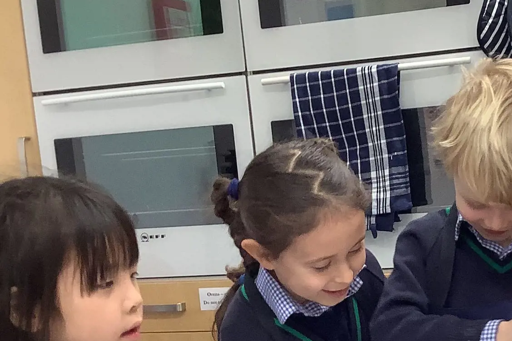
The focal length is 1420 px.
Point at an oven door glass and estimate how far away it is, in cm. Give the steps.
Location: (134, 20)
Opposite edges: (25, 34), (239, 8)
Span in the image = sqrt((239 - 25)**2 + (34 - 8)**2) = 216 px
Real span ~ 53.3 cm
Distance = focal length * real span / span in the image = 1420 * 53.3 / 216 = 350.4 cm
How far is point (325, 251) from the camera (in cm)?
187.9
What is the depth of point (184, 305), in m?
3.50
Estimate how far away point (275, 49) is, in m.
3.35
